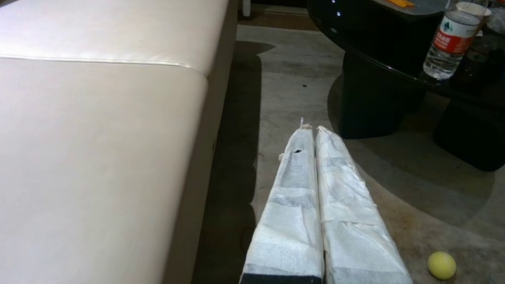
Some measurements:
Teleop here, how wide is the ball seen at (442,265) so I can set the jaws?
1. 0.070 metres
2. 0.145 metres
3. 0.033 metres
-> 1.
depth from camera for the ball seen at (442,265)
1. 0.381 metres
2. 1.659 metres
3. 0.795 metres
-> 3.
